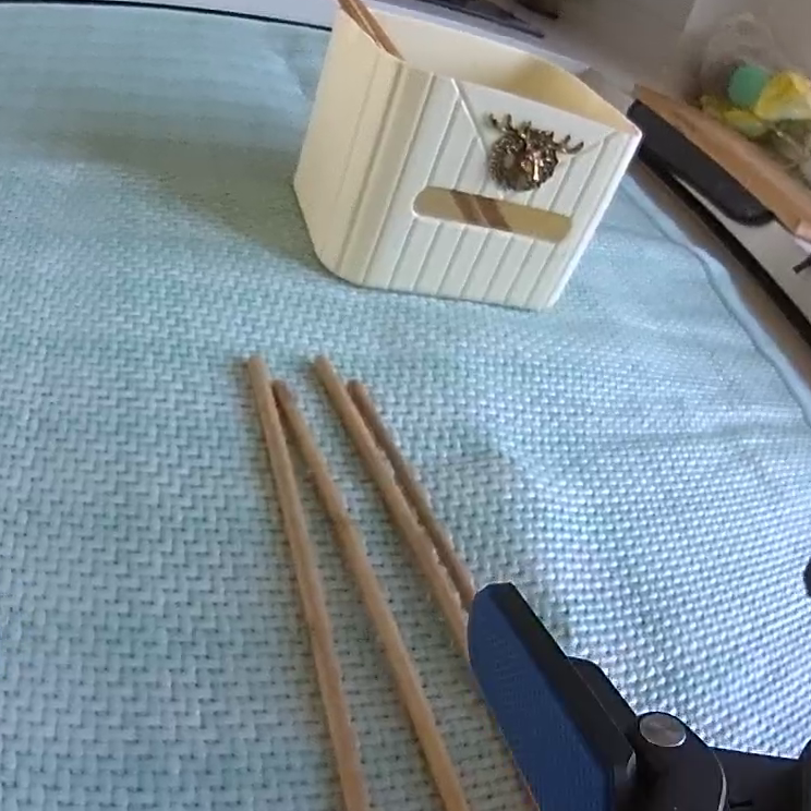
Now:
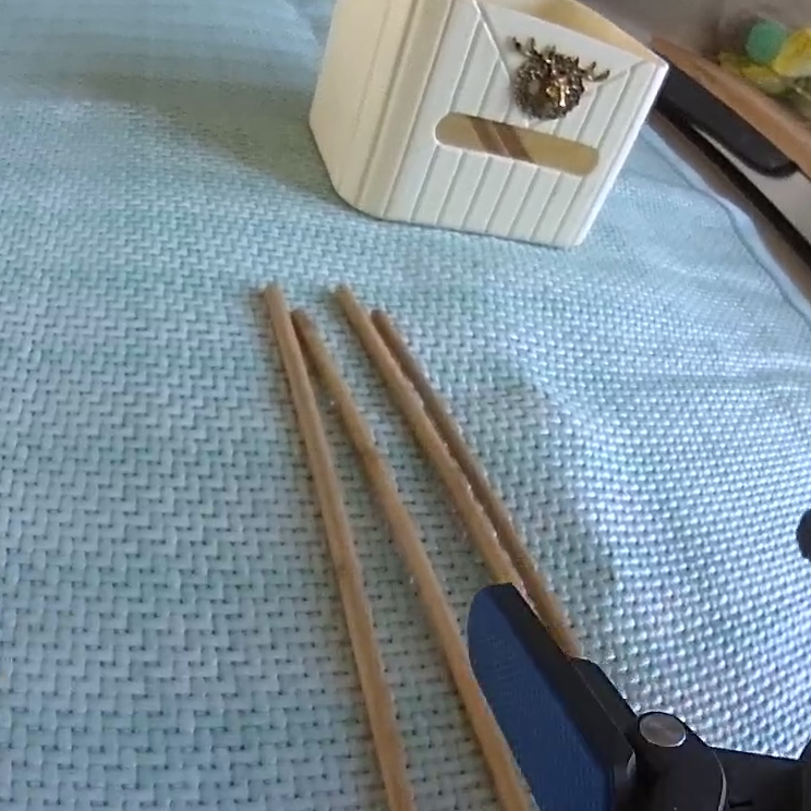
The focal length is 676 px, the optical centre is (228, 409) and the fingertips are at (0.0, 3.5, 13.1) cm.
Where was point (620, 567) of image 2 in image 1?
[576, 623]
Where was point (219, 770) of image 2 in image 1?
[201, 807]
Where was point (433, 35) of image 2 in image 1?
[412, 113]
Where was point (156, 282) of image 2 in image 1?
[146, 352]
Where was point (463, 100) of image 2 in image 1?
[441, 175]
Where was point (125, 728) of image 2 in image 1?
[118, 770]
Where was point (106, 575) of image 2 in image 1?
[100, 632]
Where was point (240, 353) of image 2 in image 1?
[224, 423]
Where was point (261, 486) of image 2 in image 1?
[241, 551]
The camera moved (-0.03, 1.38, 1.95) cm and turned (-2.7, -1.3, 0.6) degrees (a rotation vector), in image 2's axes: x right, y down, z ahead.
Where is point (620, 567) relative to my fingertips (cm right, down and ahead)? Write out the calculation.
In image 1: (576, 623)
Lens distortion: too large to triangulate
Estimated depth ~ 20.8 cm
Right of the camera ~ 14.1 cm
Down from the camera ~ 5.7 cm
From the fingertips = (right, down, depth) - fingertips = (14.1, 5.7, 20.8) - (0.0, 3.5, 13.1) = (14.1, 2.2, 7.7) cm
Between the fingers? no
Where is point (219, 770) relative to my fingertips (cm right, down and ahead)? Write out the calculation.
In image 1: (201, 807)
Lens distortion: too large to triangulate
Estimated depth ~ 15.3 cm
Right of the camera ~ -0.2 cm
Down from the camera ~ 9.1 cm
From the fingertips = (right, down, depth) - fingertips = (-0.2, 9.1, 15.3) - (0.0, 3.5, 13.1) = (-0.2, 5.6, 2.2) cm
Between the fingers? no
